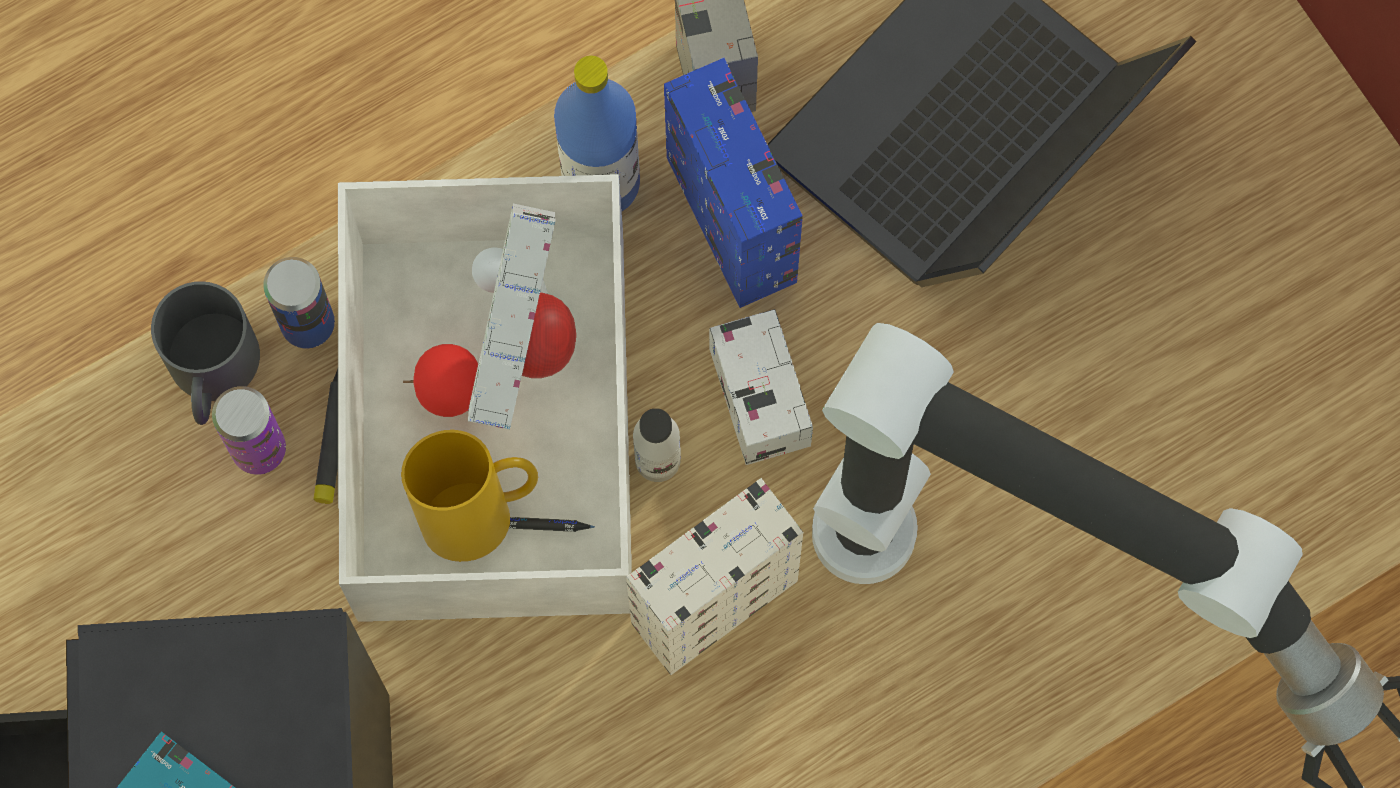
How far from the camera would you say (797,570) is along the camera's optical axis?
314.4 cm

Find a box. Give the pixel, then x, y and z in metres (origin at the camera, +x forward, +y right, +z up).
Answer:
[718,40], at (3.181, 0.017, 0.334)

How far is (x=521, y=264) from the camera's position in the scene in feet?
9.974

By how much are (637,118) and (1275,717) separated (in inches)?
41.52

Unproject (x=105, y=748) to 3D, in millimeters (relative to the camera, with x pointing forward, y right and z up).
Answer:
(2763, -487, -291)

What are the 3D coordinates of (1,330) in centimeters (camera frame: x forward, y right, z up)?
(390.2, -80.9, 7.4)

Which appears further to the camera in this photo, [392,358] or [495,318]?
[392,358]

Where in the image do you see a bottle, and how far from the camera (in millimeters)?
(598,128), 3087 millimeters

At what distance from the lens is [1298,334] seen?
128.33 inches

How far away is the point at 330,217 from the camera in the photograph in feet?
12.918

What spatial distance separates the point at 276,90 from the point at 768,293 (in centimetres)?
94.9

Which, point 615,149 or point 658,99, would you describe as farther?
point 658,99

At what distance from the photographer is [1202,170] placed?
3304 millimetres

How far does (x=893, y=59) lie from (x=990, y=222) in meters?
0.226

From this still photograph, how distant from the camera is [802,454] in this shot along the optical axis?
323.0 centimetres

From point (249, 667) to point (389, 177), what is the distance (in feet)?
4.147

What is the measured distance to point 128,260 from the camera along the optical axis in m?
3.924

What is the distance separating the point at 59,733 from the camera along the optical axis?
124.06 inches
